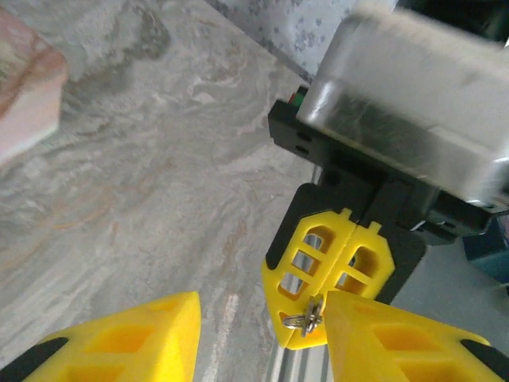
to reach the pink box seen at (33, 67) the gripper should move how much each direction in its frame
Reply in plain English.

The displacement from the fingertips to the pink box seen at (33, 67) in the end-effector frame is 17.5cm to the left, 5.6cm up and 18.2cm forward.

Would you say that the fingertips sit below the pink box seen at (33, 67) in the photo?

Yes.

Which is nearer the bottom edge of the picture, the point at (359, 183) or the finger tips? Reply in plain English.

The finger tips are closer to the bottom edge than the point at (359, 183).

